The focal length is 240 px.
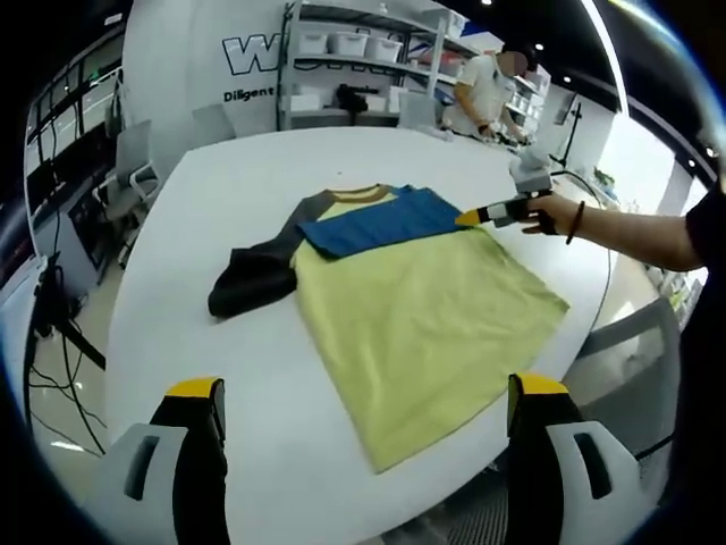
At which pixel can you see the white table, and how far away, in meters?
(227,170), 0.531 meters

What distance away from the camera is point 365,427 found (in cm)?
17.7

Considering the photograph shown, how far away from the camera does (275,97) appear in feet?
6.18

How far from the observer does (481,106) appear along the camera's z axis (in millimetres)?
1208

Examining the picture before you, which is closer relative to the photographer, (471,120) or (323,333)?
(323,333)

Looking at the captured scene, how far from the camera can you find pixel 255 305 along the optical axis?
9.84 inches

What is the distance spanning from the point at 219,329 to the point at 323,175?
0.43 m

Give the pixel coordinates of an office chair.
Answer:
(131,170)

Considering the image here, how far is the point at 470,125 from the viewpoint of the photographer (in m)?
1.32

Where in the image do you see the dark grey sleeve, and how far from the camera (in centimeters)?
[250,284], 25.1 centimeters

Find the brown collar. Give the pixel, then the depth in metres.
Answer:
(357, 195), 0.456 metres

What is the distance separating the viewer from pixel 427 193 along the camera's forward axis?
19.66 inches

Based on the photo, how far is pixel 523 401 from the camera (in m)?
0.07

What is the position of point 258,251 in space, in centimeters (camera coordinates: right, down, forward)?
(-14.1, -2.6, 28.4)

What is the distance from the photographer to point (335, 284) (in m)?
0.29

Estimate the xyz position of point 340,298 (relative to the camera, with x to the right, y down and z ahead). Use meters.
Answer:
(-0.032, 0.030, 0.276)

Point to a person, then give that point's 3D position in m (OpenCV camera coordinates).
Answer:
[482,91], at (0.779, -1.235, 1.161)

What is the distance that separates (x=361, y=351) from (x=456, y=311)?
12.9cm

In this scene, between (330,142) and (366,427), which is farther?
(330,142)

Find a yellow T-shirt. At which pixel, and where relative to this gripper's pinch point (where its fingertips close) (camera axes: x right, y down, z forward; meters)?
(420, 318), offset (0.061, 0.002, 0.143)

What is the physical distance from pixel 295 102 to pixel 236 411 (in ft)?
7.05

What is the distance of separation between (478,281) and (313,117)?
2.38 m
